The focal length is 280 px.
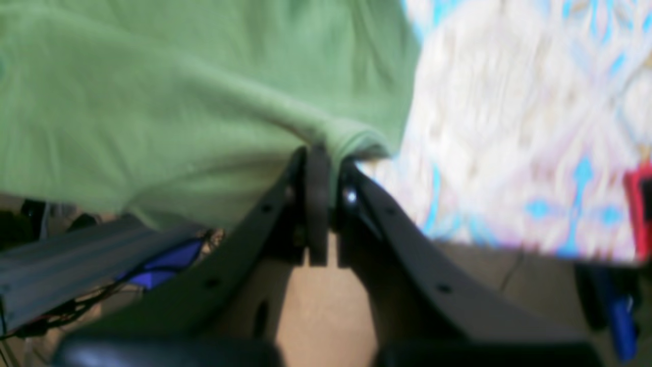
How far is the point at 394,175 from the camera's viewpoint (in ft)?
0.623

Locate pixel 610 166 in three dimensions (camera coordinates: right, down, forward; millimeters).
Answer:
(177, -11, 171)

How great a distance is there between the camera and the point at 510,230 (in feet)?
0.605

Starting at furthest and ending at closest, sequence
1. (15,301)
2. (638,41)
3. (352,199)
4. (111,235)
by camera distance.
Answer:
(111,235), (15,301), (638,41), (352,199)

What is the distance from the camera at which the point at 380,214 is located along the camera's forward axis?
0.080 m

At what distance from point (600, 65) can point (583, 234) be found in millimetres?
105

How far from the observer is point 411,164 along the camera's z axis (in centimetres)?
18.7

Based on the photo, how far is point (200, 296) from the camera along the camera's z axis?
0.053m

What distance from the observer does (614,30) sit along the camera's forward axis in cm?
16.1

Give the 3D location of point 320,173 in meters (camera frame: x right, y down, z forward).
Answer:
(-0.002, -0.003, 0.092)

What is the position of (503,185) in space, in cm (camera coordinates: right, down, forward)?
(11.6, 0.1, 18.2)

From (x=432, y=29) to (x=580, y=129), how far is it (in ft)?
0.363

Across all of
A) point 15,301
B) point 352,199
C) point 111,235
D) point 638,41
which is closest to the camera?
point 352,199

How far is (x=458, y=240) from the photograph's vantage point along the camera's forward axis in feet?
0.622

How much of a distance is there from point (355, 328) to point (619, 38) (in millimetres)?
749

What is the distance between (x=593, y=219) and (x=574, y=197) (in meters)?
0.019

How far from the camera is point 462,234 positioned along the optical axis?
18.9cm

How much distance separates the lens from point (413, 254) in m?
0.066

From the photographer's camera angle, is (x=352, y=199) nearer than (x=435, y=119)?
Yes

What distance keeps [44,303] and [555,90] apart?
1.579 ft

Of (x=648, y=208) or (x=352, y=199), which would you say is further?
(x=648, y=208)

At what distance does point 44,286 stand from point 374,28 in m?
0.394

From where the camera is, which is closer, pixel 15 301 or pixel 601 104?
pixel 601 104
